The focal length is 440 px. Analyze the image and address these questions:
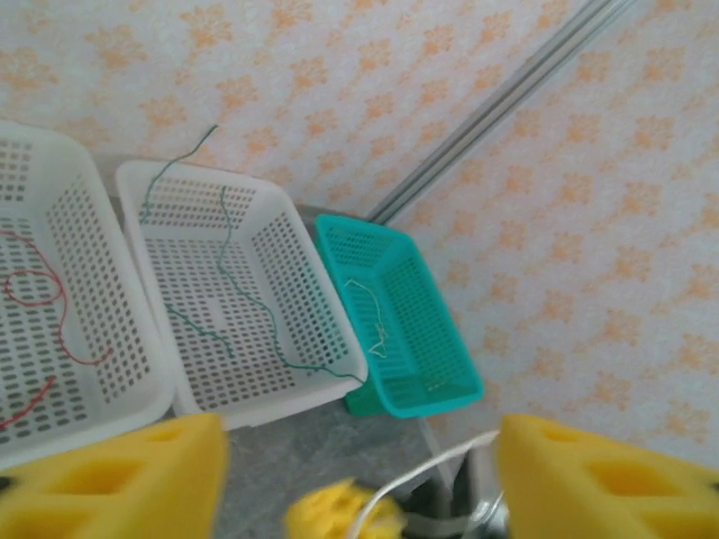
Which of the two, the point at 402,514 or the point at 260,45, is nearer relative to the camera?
the point at 402,514

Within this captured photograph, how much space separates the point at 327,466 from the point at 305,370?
0.442ft

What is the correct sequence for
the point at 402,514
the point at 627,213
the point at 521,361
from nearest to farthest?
the point at 402,514 → the point at 627,213 → the point at 521,361

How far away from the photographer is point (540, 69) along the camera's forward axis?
706 mm

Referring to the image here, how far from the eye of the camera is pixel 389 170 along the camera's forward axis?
0.84 m

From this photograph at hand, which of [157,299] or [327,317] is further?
[327,317]

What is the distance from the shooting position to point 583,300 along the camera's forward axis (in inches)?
26.64

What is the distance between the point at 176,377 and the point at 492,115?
65.2cm

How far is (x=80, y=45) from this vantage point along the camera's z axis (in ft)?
1.44

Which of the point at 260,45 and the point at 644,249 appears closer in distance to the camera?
the point at 260,45

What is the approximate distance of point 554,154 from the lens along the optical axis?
713 millimetres

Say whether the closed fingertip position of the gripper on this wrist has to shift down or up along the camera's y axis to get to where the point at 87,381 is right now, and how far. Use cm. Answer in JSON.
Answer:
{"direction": "down", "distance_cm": 8.1}

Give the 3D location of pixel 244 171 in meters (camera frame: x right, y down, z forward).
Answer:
(-0.171, -0.155, 0.688)

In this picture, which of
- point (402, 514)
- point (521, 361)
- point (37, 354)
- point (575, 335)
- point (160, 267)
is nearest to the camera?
point (402, 514)

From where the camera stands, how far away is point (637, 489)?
0.229 feet

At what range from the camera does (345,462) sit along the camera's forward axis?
0.62 meters

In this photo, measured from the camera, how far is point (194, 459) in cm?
7.9

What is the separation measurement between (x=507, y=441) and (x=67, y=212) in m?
0.56

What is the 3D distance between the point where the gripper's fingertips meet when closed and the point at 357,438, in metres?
0.60

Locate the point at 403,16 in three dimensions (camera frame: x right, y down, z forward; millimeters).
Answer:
(63, -323, 558)

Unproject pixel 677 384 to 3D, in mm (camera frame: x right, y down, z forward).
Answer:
(439, 155, 593)

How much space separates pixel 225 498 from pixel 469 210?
1.986 feet

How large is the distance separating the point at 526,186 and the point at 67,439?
0.71 meters

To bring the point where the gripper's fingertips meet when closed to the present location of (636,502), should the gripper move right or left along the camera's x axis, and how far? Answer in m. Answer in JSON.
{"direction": "right", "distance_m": 0.037}

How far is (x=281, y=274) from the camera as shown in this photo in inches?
26.97

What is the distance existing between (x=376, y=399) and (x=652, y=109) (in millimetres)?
566

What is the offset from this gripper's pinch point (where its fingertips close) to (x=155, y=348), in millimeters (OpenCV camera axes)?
(-193, 41, 331)
